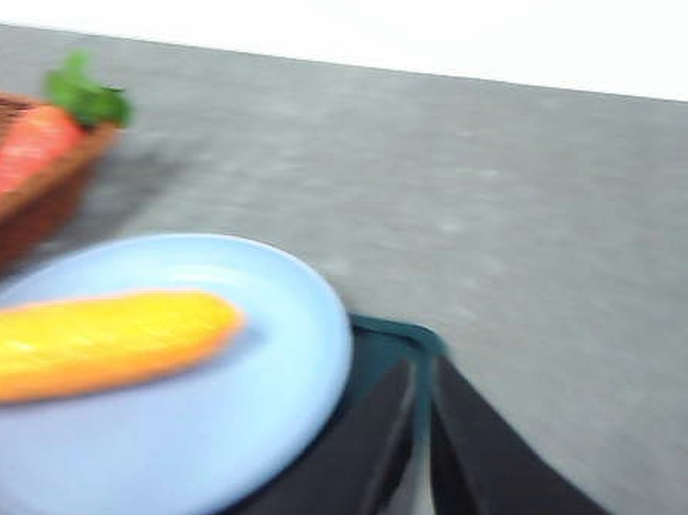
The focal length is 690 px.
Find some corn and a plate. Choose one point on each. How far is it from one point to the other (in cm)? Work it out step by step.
Corn: at (80, 344), depth ≈ 31.6 cm
Plate: at (208, 460), depth ≈ 30.8 cm
Difference across the image ≈ 7.9 cm
Depth difference = 31.6 - 30.8 = 0.8 cm
Total distance = √(difference across the image² + depth difference²) = √(7.9² + 0.8²) = 7.9 cm
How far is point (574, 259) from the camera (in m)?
0.45
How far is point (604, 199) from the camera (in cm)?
51.5
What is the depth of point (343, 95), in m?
0.66
